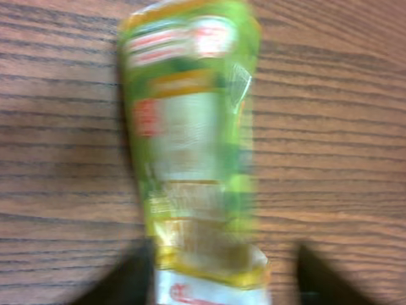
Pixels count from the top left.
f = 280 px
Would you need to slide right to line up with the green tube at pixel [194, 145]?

No.

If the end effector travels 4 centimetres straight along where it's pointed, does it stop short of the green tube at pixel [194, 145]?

No.

